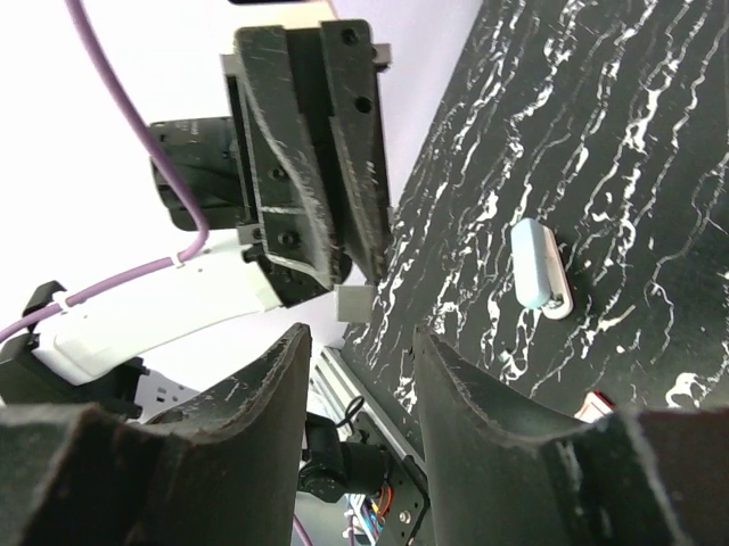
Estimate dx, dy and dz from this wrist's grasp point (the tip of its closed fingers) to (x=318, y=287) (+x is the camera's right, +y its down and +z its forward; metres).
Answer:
(-0.036, -0.012, 0.181)

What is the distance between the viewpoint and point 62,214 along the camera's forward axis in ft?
2.076

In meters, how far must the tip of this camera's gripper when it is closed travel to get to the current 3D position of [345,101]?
0.098

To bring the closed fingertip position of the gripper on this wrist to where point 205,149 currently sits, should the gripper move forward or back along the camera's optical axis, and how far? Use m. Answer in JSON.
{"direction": "forward", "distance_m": 0.118}

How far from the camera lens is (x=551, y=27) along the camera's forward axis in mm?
574

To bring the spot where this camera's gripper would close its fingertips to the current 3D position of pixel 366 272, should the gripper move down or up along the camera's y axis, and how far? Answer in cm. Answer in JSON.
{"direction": "up", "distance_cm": 2.1}

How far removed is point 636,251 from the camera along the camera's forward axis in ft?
1.284

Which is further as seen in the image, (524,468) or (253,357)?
(253,357)

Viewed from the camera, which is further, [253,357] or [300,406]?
[253,357]

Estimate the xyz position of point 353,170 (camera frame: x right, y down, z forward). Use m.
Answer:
(-0.006, -0.040, 0.167)

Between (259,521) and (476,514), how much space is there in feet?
0.115

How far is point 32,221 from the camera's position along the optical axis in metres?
0.622

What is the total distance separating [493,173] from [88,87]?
0.558 m

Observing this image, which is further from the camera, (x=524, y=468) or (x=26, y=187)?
(x=26, y=187)

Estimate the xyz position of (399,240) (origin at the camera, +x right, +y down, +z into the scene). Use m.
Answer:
(0.050, -0.062, 0.748)

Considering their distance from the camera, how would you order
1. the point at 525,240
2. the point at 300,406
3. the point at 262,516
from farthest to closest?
the point at 525,240, the point at 300,406, the point at 262,516

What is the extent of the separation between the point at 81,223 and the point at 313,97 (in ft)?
1.950

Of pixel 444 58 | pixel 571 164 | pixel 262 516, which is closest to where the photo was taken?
pixel 262 516

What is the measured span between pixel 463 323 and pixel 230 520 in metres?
0.510

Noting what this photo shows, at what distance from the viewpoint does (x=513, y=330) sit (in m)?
0.484

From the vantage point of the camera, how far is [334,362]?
2.672 ft

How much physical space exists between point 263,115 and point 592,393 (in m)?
0.348

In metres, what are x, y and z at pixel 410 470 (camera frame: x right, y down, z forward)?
(0.052, 0.240, 0.552)

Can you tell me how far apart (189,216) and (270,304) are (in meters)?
0.087

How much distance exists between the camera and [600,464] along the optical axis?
0.117 ft

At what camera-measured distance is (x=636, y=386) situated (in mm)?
359

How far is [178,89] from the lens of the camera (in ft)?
2.114
